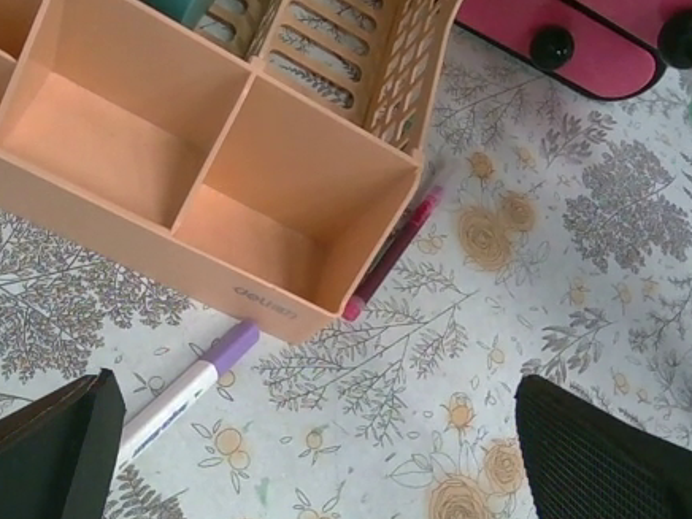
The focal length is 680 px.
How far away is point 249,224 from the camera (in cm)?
35.3

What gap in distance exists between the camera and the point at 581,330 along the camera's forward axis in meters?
0.44

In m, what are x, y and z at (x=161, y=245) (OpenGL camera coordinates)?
(-0.079, 0.006, -0.290)

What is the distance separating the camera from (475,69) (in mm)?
500

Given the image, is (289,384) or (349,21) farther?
(349,21)

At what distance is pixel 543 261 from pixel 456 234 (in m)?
0.07

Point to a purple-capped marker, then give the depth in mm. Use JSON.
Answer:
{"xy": [188, 376], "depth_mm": 297}

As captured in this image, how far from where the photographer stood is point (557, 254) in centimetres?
46.2

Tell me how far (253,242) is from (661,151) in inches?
15.28

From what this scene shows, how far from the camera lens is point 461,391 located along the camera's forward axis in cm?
37.7

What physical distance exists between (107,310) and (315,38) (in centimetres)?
22.2

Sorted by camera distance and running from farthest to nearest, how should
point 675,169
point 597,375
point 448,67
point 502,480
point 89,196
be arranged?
point 675,169 > point 448,67 > point 597,375 > point 502,480 > point 89,196

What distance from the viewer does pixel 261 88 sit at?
0.29m

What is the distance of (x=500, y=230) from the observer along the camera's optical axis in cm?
44.4

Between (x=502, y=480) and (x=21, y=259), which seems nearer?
(x=21, y=259)

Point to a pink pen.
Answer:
(399,253)

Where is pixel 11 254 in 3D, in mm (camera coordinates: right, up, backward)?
(-145, 2, -292)

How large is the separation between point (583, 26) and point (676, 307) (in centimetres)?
21.1

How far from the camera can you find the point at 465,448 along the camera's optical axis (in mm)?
362
